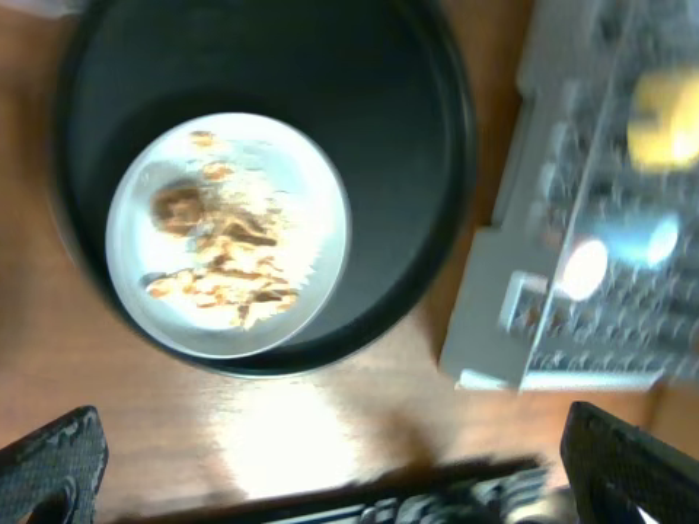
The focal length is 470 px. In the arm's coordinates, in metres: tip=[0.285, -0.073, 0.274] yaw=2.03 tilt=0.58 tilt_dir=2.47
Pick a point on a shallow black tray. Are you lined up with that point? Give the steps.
Shallow black tray: pixel (341, 66)
Spot straight below the gripper: (136, 235)
Gap right in the image ≈ 0.170 m
Gap up in the image ≈ 0.129 m
Image right, in the arm's axes = (cos(yaw), sin(yaw)) = (cos(2.03), sin(2.03)) = (-0.443, 0.896)
Image up, in the arm's axes = (-sin(yaw), cos(yaw)) = (-0.896, -0.443)
Move = gap right · image right + gap up · image up = 0.170 · (-0.443, 0.896) + 0.129 · (-0.896, -0.443) = (-0.191, 0.095) m
Goal = tip + move = (0.285, -0.073) + (-0.191, 0.095) = (0.094, 0.022) m
Distance to move = √((-0.191)² + 0.095²) = 0.213 m
Lined up (within 0.02 m)? 0.213 ≥ 0.02, so no
